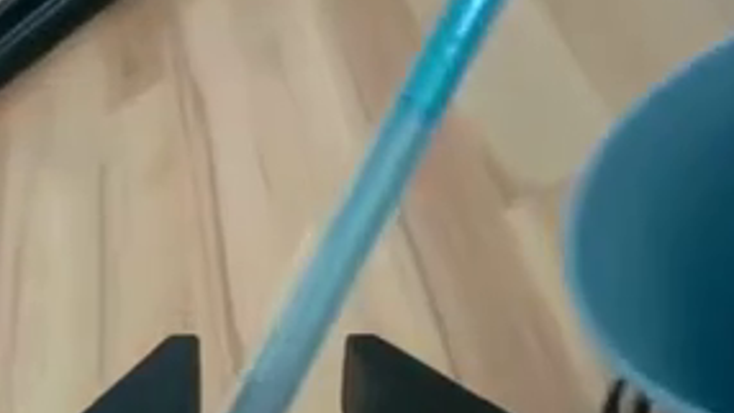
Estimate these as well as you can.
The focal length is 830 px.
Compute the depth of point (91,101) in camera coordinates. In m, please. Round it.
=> About 0.49 metres
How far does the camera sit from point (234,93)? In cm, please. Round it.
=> About 42 centimetres
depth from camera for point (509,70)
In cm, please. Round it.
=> About 34 centimetres
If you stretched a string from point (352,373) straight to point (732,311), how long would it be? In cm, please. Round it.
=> About 13 centimetres
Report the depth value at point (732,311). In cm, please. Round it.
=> About 20 centimetres
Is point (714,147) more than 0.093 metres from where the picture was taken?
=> Yes
